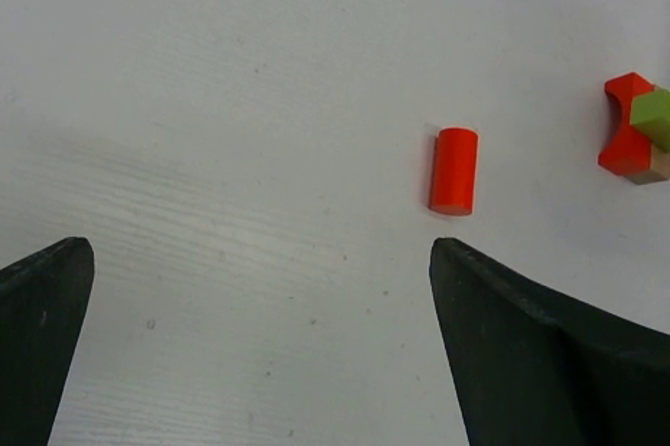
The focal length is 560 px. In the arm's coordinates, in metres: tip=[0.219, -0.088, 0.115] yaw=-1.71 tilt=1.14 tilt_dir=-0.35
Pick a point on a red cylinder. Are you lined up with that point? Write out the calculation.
Red cylinder: at (455, 152)
Where the gripper would land if it went straight down: (154, 301)
Error right in the picture ≈ 0.174 m
Error up in the picture ≈ 0.091 m
Picture right, in the arm's axes = (cos(yaw), sin(yaw)) = (cos(-1.71), sin(-1.71)) = (-0.139, -0.990)
Picture up, in the arm's axes = (-sin(yaw), cos(yaw)) = (0.990, -0.139)
Move = error right × picture right + error up × picture up = 0.174 × (-0.139, -0.990) + 0.091 × (0.990, -0.139) = (0.066, -0.185) m
Goal = tip + move = (0.219, -0.088) + (0.066, -0.185) = (0.285, -0.273) m
Distance to move = √(0.066² + (-0.185)²) = 0.196 m
Lined up (within 0.02 m)? 0.196 ≥ 0.02, so no
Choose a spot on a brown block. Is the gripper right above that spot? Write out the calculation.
Brown block: at (660, 160)
Where the gripper would land if it went straight down: (154, 301)
Error right in the picture ≈ 0.377 m
Error up in the picture ≈ 0.111 m
Picture right, in the arm's axes = (cos(yaw), sin(yaw)) = (cos(-1.71), sin(-1.71)) = (-0.139, -0.990)
Picture up, in the arm's axes = (-sin(yaw), cos(yaw)) = (0.990, -0.139)
Move = error right × picture right + error up × picture up = 0.377 × (-0.139, -0.990) + 0.111 × (0.990, -0.139) = (0.057, -0.389) m
Goal = tip + move = (0.219, -0.088) + (0.057, -0.389) = (0.276, -0.477) m
Distance to move = √(0.057² + (-0.389)²) = 0.393 m
Lined up (within 0.02 m)? 0.393 ≥ 0.02, so no
